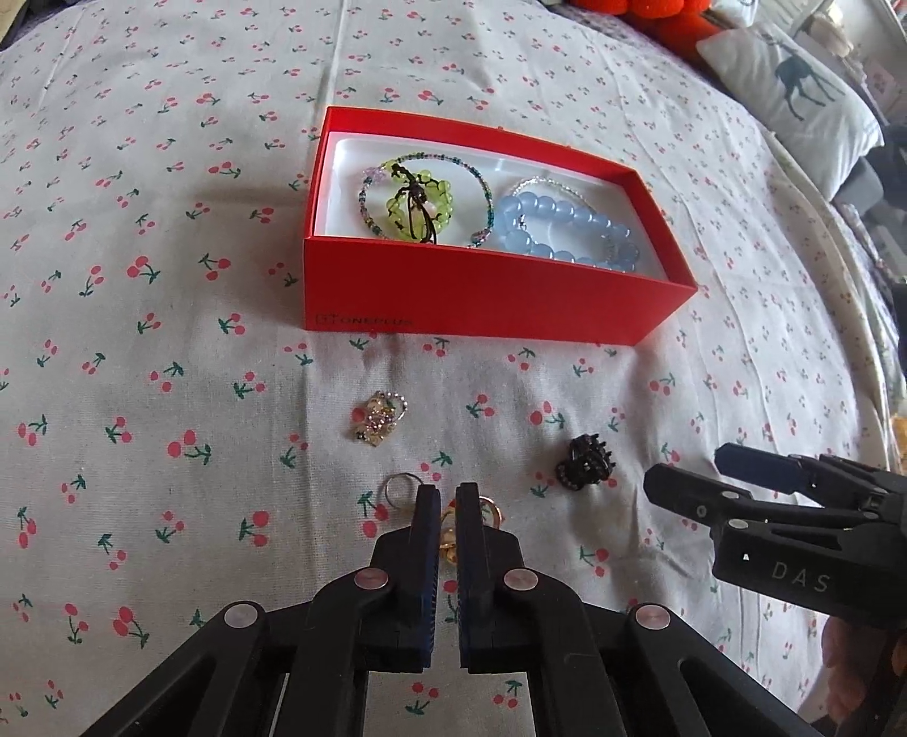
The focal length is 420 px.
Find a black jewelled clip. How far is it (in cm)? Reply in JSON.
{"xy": [584, 462], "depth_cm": 17.3}
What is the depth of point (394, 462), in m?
0.16
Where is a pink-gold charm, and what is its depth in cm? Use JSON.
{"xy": [378, 418], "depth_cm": 16.5}
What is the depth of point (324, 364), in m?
0.17
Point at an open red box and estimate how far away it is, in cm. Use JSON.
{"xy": [487, 295], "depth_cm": 16.4}
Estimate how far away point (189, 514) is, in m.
0.13
